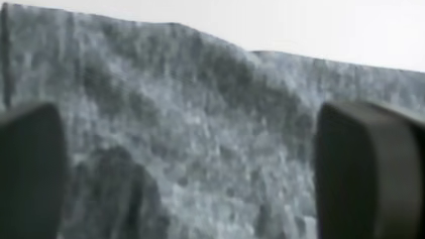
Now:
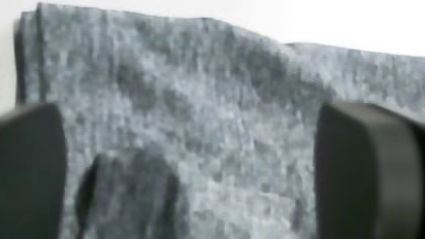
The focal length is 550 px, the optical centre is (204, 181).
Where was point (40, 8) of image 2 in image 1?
[5, 8]
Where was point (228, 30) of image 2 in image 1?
[195, 36]
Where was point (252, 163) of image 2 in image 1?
[218, 169]
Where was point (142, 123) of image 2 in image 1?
[108, 127]
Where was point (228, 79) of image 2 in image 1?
[195, 84]
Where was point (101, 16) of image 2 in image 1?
[67, 18]
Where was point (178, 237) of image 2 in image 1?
out of view
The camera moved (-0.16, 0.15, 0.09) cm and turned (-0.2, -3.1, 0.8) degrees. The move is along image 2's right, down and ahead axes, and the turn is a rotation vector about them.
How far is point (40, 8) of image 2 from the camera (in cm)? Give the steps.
Same point in image 1: (5, 8)
Lens distortion: small
Without the rotation = (5, 8) rotated by (0.2, 3.1, -0.8) degrees = (35, 12)
Parallax in x = 35 - 40 = -5 px, too small to triangulate
Depth by eye ~ 19.4 cm
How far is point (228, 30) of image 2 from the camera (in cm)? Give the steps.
Same point in image 1: (195, 36)
Lens distortion: small
Without the rotation = (195, 36) rotated by (0.2, 3.1, -0.8) degrees = (223, 34)
Parallax in x = 223 - 228 = -5 px, too small to triangulate
Depth by eye ~ 21.5 cm
